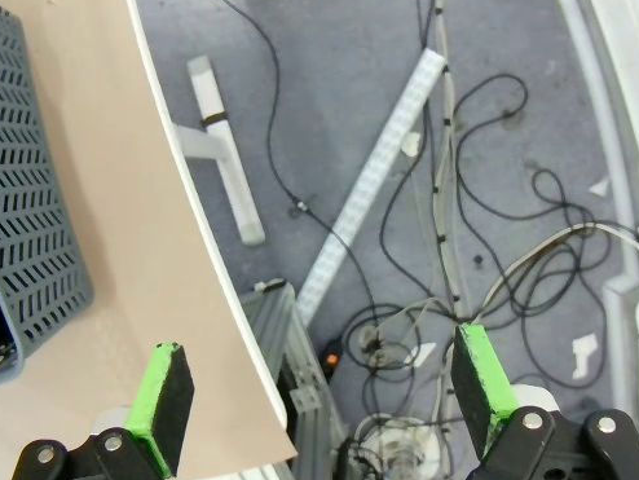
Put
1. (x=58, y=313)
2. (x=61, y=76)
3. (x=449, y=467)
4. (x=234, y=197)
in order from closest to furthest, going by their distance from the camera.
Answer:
(x=58, y=313), (x=61, y=76), (x=234, y=197), (x=449, y=467)

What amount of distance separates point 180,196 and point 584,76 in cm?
124.5

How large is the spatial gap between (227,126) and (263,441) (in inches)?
37.48

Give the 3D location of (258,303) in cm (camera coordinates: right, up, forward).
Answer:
(-15.2, -15.7, 115.4)

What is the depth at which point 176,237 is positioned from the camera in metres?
0.360

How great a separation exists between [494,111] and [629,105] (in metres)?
0.399

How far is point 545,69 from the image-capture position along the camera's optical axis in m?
1.147

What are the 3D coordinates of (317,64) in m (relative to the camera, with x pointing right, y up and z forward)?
(-0.008, 0.458, 1.173)

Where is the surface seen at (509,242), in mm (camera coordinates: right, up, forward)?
(519, -9, 1225)

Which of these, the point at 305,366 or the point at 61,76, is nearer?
the point at 61,76

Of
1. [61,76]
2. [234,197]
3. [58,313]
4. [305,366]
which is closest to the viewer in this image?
[58,313]

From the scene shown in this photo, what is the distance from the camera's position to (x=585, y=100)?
115.5 centimetres

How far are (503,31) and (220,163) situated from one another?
84.6 cm

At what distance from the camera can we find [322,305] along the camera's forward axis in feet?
4.171

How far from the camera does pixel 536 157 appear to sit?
1.187 metres

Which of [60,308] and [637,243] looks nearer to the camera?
[60,308]

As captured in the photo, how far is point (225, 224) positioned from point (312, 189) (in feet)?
0.821

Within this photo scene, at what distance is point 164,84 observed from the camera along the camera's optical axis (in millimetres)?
1196

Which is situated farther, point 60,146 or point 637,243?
point 637,243

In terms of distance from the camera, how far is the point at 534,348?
127.0 centimetres

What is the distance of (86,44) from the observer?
1.101 ft

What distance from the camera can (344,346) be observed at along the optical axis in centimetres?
128.2

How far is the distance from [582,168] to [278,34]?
3.033 ft
